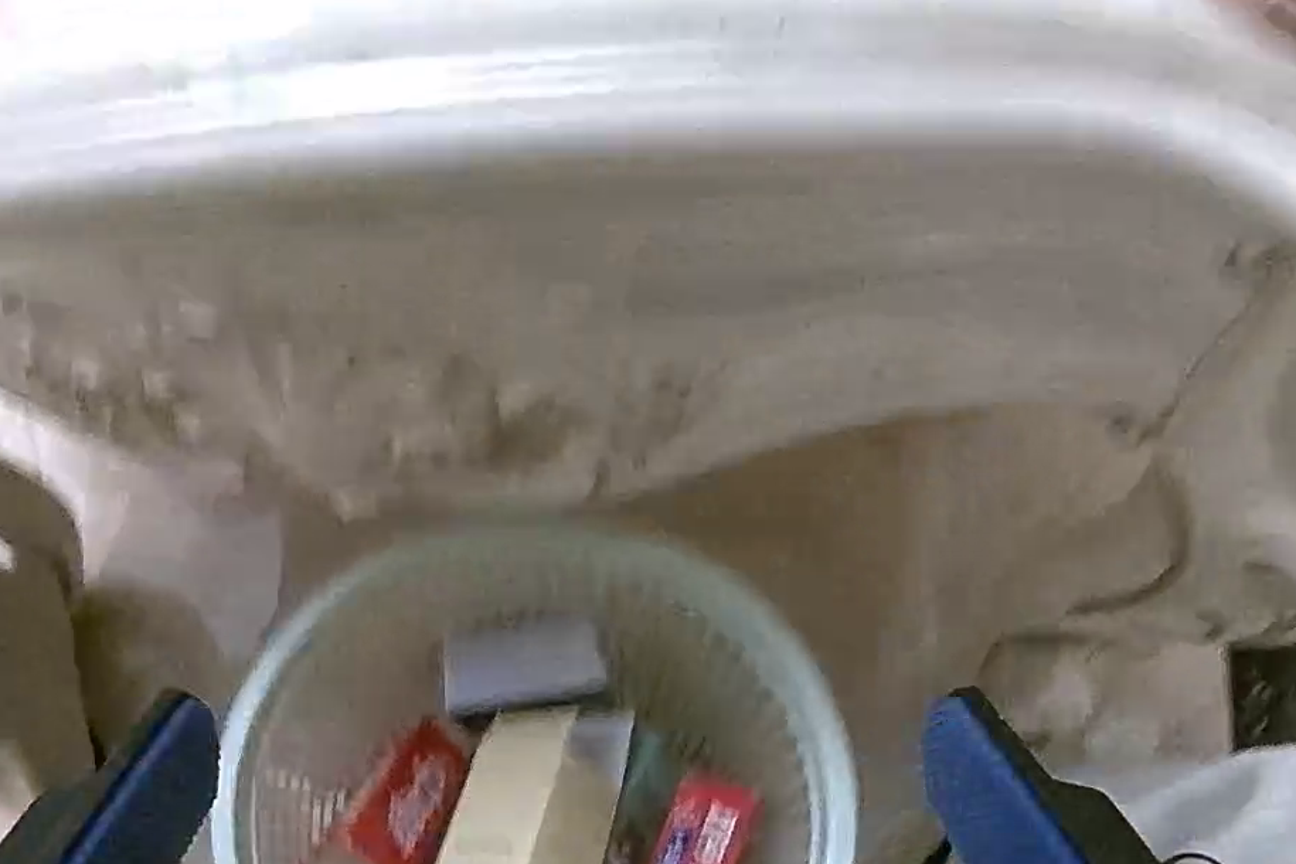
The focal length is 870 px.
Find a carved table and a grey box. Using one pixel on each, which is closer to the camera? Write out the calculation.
Carved table: at (561, 199), depth ≈ 15.0 cm
Grey box: at (521, 667), depth ≈ 39.1 cm
Depths: 15.0 < 39.1
Closer: carved table
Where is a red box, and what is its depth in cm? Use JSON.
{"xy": [400, 816], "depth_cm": 34.7}
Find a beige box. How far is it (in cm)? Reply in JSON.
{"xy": [519, 827], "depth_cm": 32.0}
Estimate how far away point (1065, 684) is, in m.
0.453
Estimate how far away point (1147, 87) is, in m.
0.128
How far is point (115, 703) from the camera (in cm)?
58.5
